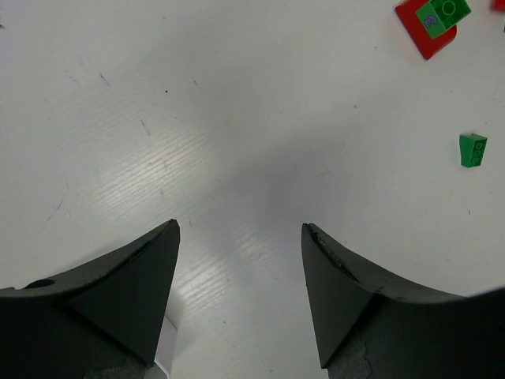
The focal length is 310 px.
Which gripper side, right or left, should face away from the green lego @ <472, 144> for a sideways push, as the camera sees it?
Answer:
Left.
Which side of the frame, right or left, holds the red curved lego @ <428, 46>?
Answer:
Right.
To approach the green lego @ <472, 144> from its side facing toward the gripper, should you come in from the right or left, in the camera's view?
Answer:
Left.
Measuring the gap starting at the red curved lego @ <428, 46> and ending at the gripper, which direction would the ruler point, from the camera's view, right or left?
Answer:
Left.
